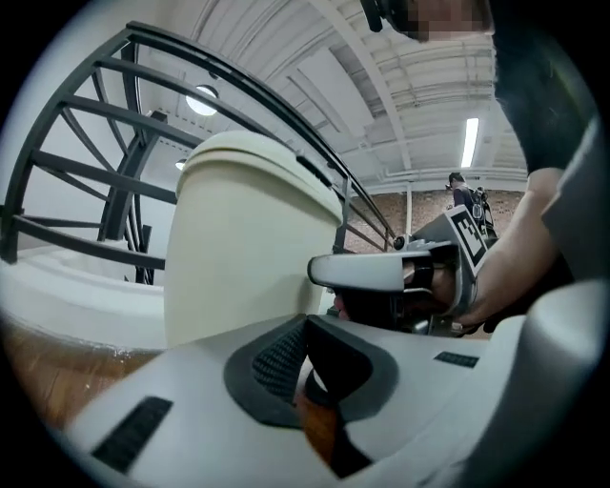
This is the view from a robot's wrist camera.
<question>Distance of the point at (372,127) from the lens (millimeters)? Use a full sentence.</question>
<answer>Relative to the camera, the point at (372,127) sits at a depth of 2697mm.</answer>
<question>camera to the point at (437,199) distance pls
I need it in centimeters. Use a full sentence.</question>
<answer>In this image, the depth of the point at (437,199) is roughly 344.2cm.</answer>
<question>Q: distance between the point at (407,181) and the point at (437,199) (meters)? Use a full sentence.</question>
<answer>As the crow flies, the point at (407,181) to the point at (437,199) is 1.127m.</answer>
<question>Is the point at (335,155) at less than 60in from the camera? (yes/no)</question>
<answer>yes</answer>
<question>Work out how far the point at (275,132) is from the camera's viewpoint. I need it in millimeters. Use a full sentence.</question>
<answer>The distance between the lens and the point at (275,132) is 3235mm.</answer>
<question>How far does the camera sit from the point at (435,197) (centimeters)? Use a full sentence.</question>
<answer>In this image, the depth of the point at (435,197) is roughly 350.1cm.</answer>
